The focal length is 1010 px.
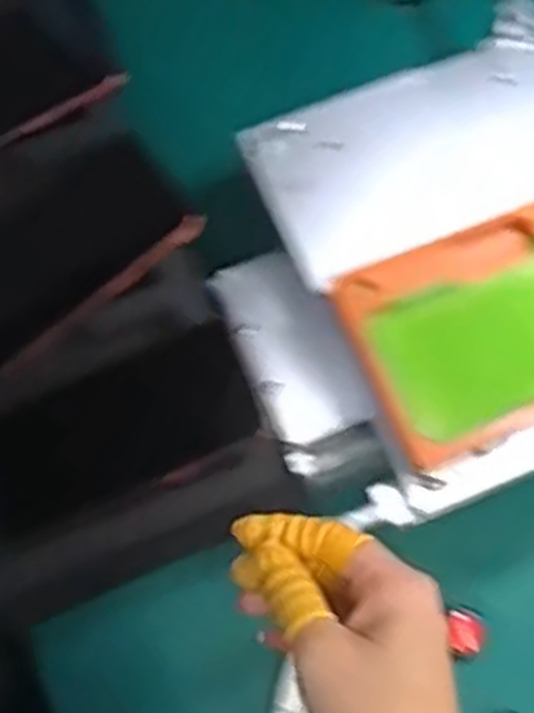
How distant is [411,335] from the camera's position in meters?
0.53

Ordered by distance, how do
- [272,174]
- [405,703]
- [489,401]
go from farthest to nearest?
[272,174]
[489,401]
[405,703]

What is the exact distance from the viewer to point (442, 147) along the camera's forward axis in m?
0.59

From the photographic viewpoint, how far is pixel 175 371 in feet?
1.90

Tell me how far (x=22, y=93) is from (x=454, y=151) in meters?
0.26

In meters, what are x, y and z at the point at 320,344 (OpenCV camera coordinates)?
(0.031, -0.006, 0.575)

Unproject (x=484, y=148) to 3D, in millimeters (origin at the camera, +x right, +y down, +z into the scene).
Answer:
(124, -118, 595)

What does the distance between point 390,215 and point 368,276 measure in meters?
0.07

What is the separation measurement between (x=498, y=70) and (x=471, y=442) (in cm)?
22.0

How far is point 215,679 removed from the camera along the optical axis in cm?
59.8

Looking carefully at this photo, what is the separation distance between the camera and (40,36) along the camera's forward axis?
646 mm

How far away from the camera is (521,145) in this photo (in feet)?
1.95

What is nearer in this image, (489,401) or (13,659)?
(489,401)

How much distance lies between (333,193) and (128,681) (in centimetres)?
31.2

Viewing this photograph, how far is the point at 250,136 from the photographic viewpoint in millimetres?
581

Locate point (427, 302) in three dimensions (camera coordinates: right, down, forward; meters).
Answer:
(0.084, -0.027, 0.534)

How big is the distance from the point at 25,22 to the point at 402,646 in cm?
47.0

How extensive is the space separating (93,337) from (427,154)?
0.22 m

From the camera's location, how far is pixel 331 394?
56.2 centimetres

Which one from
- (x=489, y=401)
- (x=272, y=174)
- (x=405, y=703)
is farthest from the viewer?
(x=272, y=174)

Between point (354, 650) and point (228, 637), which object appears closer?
point (354, 650)

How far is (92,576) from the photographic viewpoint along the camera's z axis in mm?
597
